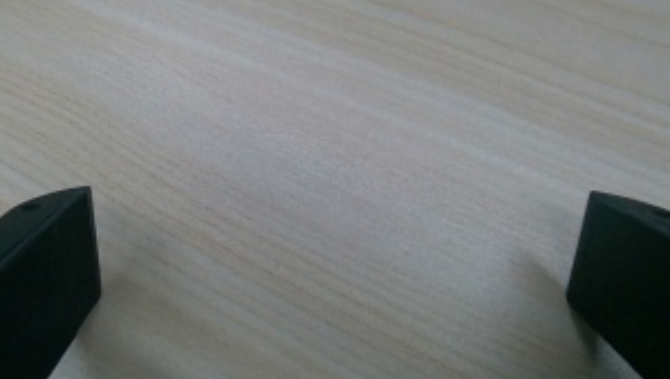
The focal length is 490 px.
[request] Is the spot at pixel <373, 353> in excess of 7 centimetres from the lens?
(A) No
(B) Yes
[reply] B
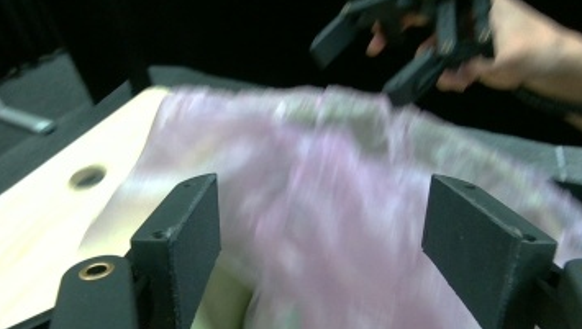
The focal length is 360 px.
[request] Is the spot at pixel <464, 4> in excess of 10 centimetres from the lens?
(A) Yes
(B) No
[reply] A
